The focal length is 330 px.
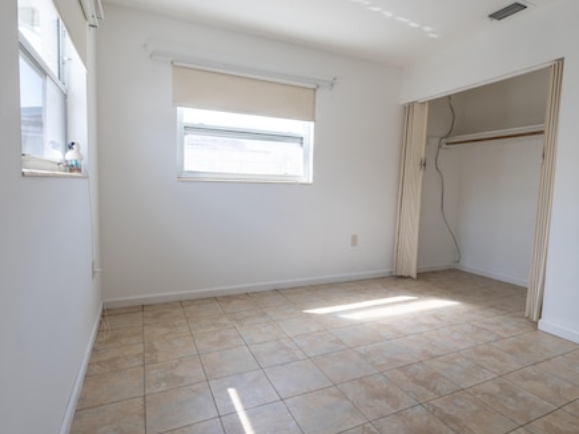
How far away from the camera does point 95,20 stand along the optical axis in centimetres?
213

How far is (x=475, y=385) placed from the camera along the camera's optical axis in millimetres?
1812

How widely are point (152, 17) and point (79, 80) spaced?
1.05 m

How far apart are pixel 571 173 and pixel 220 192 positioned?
9.14 feet

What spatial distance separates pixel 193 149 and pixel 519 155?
3575 millimetres

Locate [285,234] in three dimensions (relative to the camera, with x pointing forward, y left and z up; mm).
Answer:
(3368, 31, -179)

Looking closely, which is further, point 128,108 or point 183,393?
point 128,108

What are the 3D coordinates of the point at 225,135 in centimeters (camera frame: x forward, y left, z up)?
(308, 59, 78)

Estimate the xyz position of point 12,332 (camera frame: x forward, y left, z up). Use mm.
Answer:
(911, 741, -307)

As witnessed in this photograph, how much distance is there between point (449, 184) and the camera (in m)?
4.35

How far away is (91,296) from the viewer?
7.28 feet

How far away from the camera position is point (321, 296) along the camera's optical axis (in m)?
3.23

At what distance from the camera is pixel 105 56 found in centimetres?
260

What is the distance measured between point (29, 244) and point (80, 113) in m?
1.36

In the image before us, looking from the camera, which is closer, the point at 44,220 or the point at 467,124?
the point at 44,220

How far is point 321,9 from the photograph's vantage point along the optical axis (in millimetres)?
2527

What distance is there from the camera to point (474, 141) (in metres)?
4.03

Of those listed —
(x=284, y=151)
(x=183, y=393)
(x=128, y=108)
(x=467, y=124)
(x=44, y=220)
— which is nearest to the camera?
(x=44, y=220)

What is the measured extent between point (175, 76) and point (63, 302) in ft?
6.75

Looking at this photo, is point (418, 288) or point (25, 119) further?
point (418, 288)

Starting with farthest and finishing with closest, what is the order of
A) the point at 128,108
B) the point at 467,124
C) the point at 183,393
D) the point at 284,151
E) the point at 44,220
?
the point at 467,124 → the point at 284,151 → the point at 128,108 → the point at 183,393 → the point at 44,220

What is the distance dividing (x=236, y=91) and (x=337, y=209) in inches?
63.2

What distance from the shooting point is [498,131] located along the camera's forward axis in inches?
147
